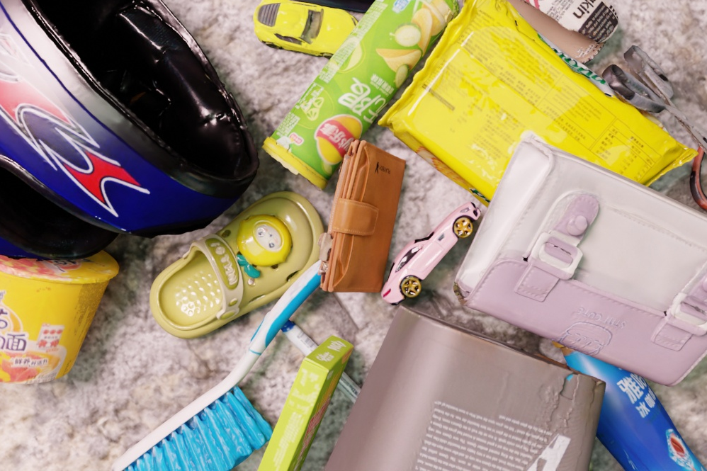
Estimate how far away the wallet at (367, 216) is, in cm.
58.5
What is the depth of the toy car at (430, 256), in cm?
60.3
